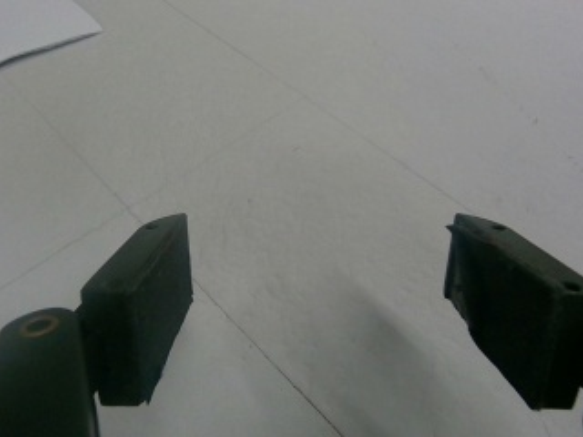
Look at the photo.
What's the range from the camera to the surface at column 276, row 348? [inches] about 4.6 in
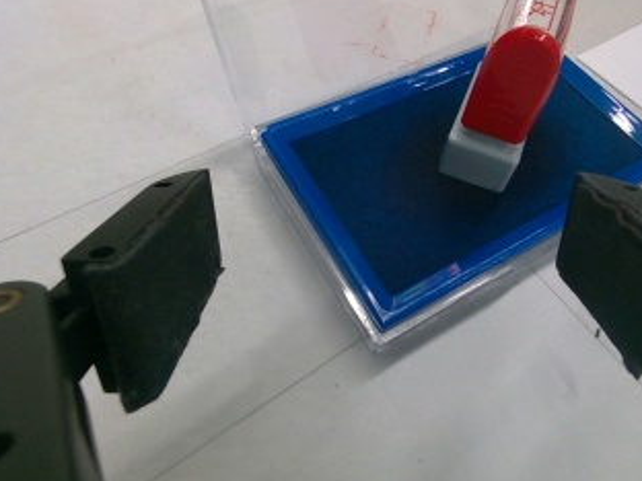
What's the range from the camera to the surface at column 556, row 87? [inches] about 6.8 in
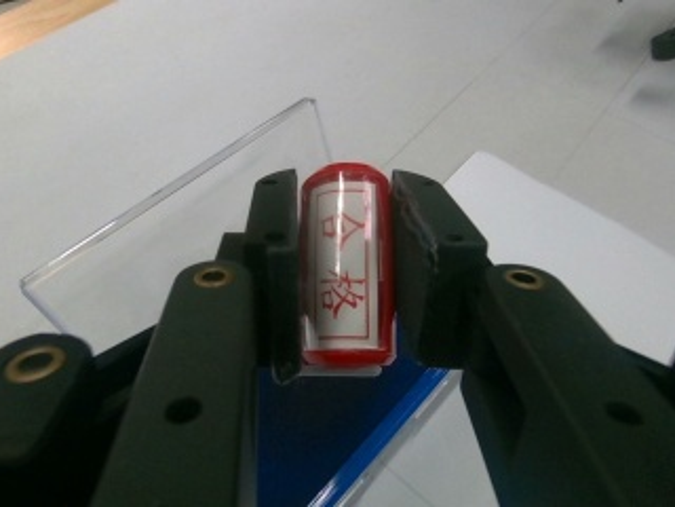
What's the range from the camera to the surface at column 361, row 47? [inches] about 14.9 in
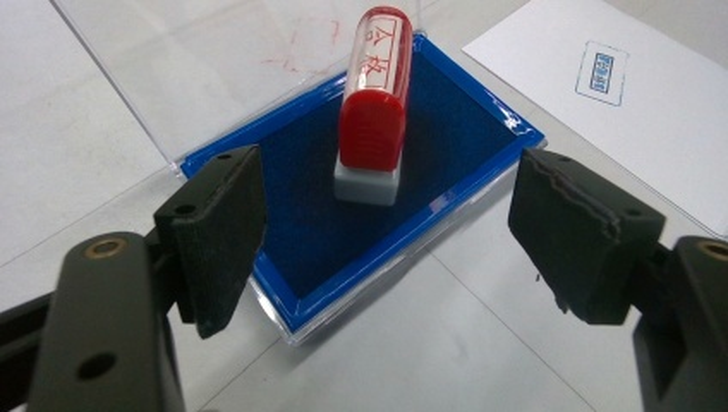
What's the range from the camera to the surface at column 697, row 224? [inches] about 6.5 in
